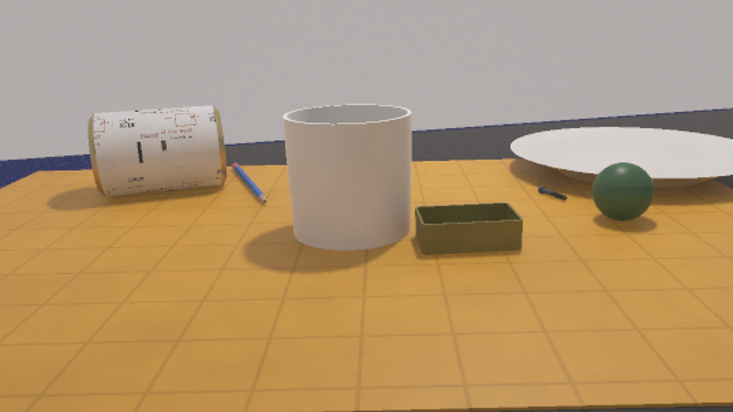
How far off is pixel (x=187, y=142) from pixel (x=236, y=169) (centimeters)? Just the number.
8.9

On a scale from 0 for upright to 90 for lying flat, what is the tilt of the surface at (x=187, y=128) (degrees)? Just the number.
38

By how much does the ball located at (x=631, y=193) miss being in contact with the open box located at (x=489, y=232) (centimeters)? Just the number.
6.8

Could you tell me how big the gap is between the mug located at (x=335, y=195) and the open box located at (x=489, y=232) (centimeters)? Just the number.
0.5

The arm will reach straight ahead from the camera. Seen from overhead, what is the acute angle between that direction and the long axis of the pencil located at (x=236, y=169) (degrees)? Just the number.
21

